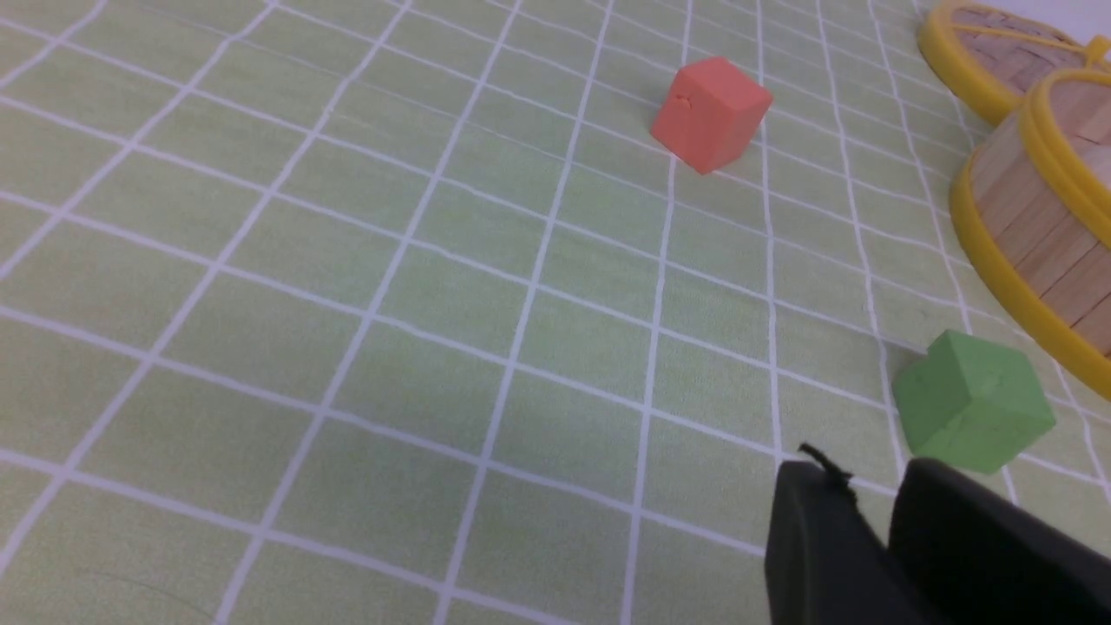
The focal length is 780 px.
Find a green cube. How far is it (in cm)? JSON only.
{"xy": [969, 398], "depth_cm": 28.1}
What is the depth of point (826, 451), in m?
0.290
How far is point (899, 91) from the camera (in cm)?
54.1
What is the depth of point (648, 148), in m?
0.388
